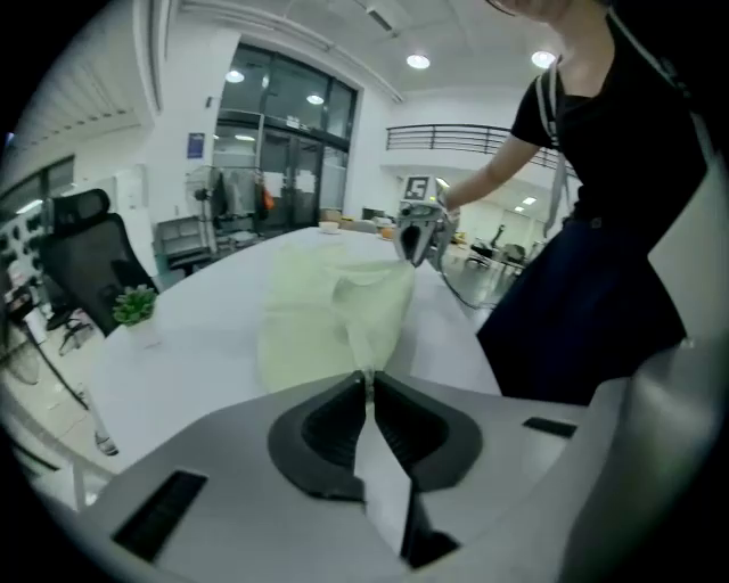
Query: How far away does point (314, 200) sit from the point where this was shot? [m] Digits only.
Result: 4.053
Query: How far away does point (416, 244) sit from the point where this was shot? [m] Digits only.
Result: 0.344
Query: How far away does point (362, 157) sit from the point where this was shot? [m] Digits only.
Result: 4.180
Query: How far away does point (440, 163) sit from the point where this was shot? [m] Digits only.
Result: 3.668
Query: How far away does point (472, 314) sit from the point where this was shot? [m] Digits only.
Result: 1.840
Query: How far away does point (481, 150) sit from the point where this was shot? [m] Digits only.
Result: 2.961
